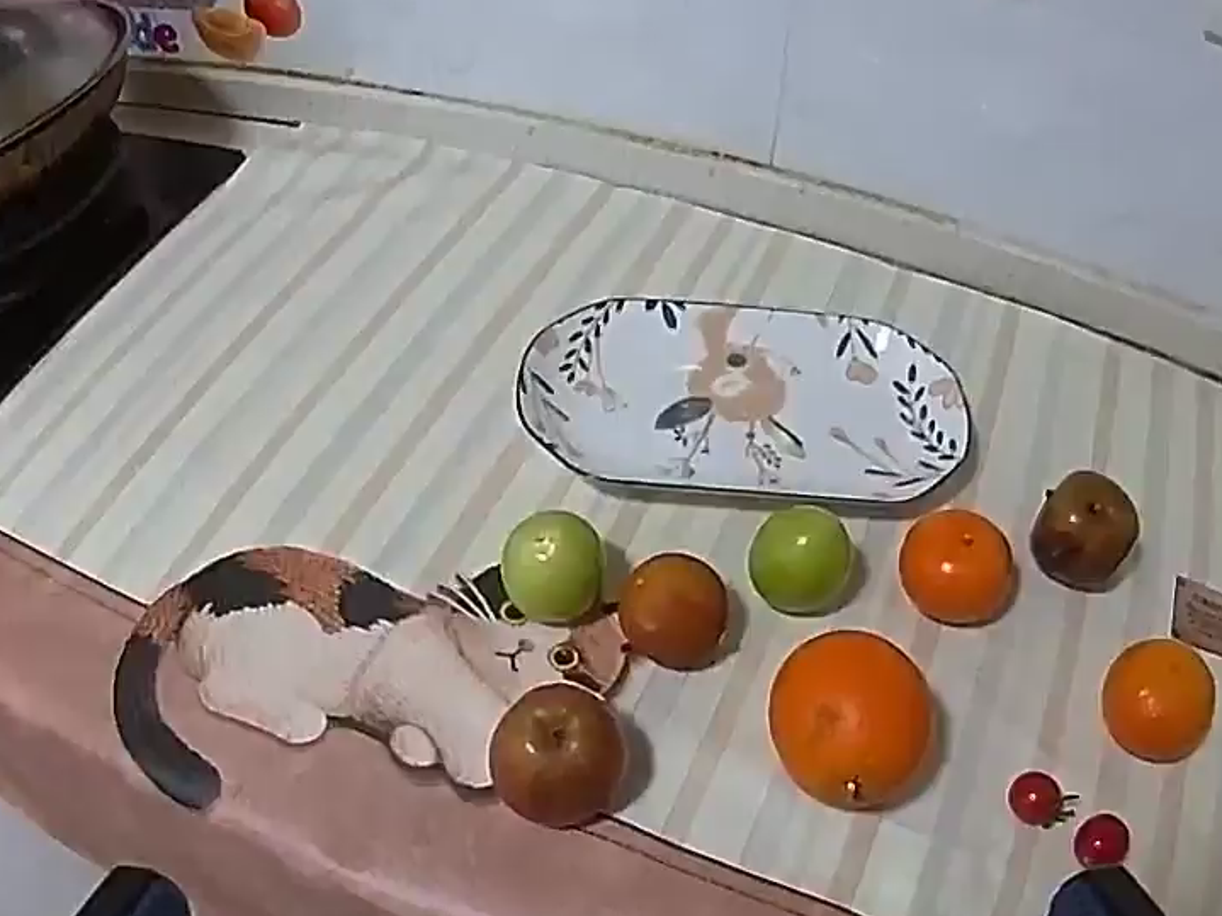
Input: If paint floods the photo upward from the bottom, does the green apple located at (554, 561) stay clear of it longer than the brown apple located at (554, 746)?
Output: yes
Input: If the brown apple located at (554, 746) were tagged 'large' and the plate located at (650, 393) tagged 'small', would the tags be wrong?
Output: yes
